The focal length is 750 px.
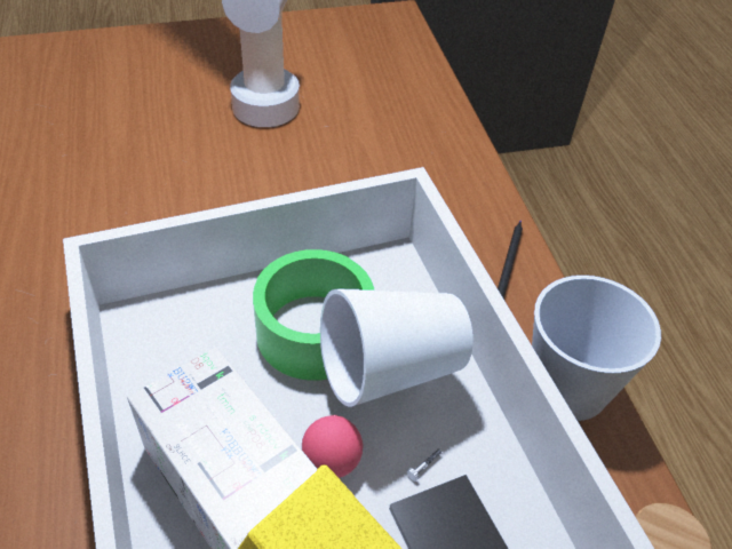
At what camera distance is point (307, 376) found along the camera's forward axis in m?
0.577

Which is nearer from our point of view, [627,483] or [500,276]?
[627,483]

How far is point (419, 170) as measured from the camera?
64.2 cm

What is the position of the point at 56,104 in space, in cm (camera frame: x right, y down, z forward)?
(-33.9, -18.6, 80.7)

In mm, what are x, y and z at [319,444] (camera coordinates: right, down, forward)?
(-31, 114, 501)

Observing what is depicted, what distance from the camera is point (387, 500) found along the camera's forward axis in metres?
0.518

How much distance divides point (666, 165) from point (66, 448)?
6.425ft

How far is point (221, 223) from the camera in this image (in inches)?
23.61

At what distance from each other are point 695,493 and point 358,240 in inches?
43.91

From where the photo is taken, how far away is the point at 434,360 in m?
0.504

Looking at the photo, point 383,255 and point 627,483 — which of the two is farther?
point 383,255

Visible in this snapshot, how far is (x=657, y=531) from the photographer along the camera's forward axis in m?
0.476

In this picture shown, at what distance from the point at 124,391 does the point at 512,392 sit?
11.45 inches

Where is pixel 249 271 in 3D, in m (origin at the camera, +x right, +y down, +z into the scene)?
(-0.102, -0.003, 0.652)

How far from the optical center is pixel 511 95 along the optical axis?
1982 millimetres

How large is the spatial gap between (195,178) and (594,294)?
39.4cm

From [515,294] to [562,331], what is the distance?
74 mm

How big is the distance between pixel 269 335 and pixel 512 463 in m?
0.199

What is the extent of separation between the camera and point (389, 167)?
0.760 meters

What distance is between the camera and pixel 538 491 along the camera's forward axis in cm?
52.9
